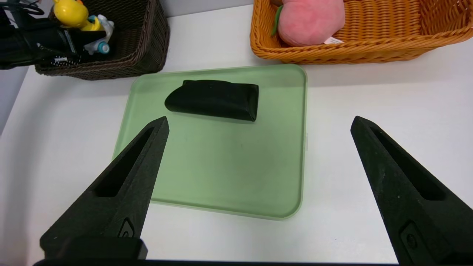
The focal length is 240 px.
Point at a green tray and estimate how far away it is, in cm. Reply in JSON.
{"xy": [232, 166], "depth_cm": 42.0}
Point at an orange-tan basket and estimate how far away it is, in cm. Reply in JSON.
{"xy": [394, 29], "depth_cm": 39.6}
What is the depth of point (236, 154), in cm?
42.4
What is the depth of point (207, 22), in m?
0.546
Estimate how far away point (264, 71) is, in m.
0.458
